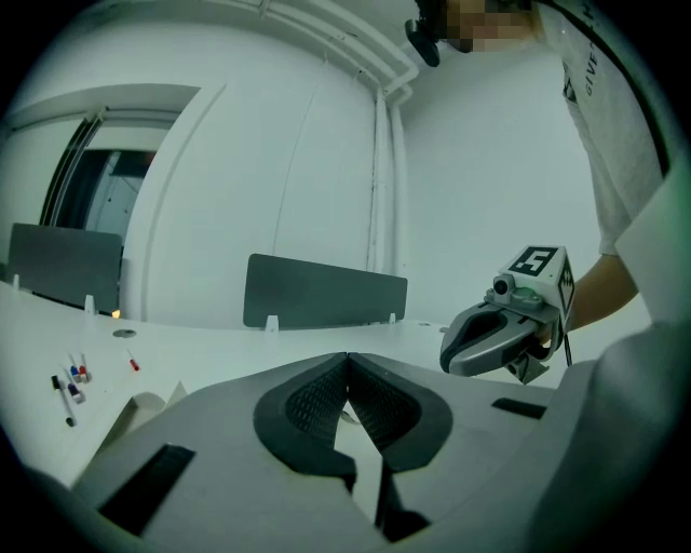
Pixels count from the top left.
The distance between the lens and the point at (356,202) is 89.4 centimetres.
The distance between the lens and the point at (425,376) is 7.0 centimetres.
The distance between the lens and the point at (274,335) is 49.0 centimetres.
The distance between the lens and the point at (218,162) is 48.3 centimetres.
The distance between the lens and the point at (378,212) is 88.9 centimetres.
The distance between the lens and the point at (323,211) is 77.0 centimetres.
